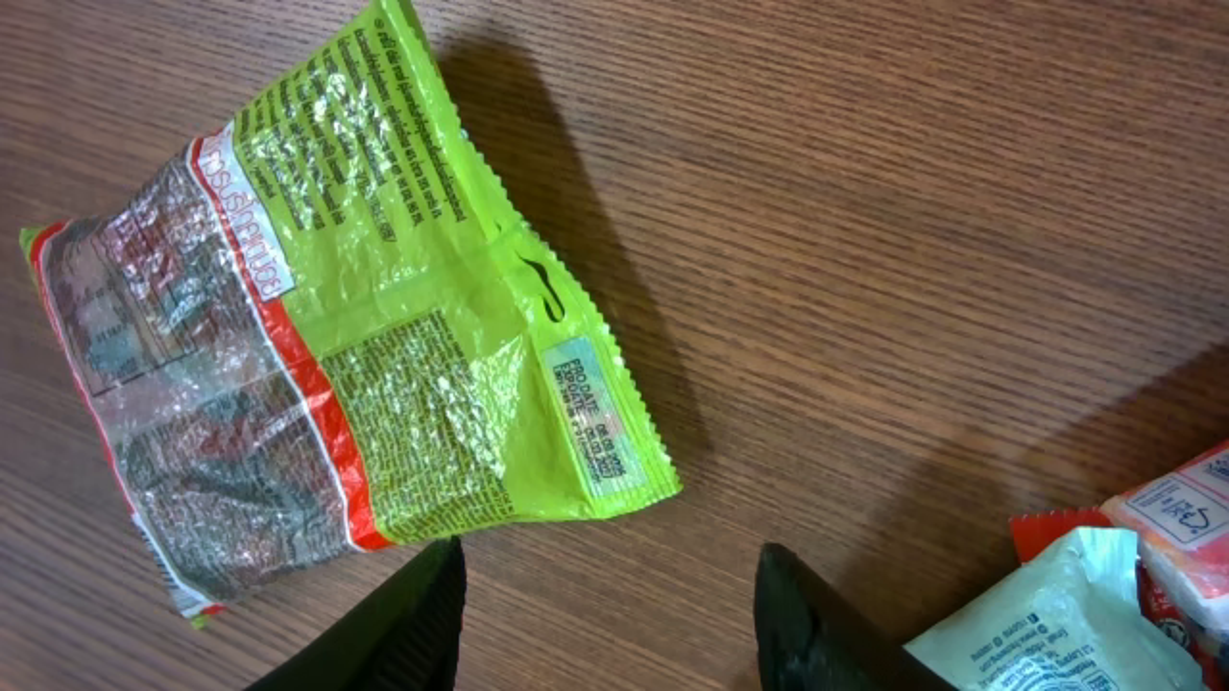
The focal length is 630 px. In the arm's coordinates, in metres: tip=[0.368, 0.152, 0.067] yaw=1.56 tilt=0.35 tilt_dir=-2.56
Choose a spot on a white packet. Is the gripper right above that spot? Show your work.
White packet: pixel (1051, 634)
Where the gripper would land: (658, 455)
Error right in the image ≈ 0.081 m
Error up in the image ≈ -0.027 m
Image right, in the arm's axes = (cos(yaw), sin(yaw)) = (cos(1.56), sin(1.56)) = (0.011, 1.000)
Image up, in the arm's axes = (-sin(yaw), cos(yaw)) = (-1.000, 0.011)
Move = error right × image right + error up × image up = 0.081 × (0.011, 1.000) + (-0.027) × (-1.000, 0.011) = (0.028, 0.081) m
Goal = tip + move = (0.368, 0.152) + (0.028, 0.081) = (0.396, 0.233) m
Length of the move = √(0.028² + 0.081²) = 0.086 m
Lined up (within 0.02 m)? 0.086 ≥ 0.02, so no
